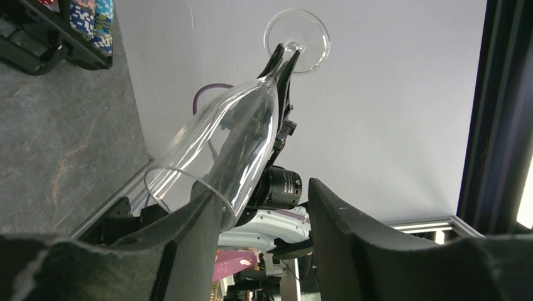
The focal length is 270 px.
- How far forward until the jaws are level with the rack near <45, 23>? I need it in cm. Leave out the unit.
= 26.7
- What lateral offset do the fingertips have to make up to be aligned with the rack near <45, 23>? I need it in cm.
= 28.5 to the left
